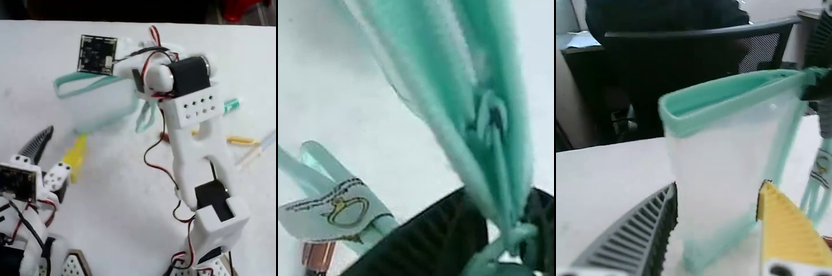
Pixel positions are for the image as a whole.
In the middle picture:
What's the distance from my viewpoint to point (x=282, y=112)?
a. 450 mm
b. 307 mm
b
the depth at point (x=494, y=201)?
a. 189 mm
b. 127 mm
b
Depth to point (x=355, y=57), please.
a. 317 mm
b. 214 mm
a
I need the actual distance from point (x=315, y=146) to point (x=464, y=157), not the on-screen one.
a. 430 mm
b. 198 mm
b
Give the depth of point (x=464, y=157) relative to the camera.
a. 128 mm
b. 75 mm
a
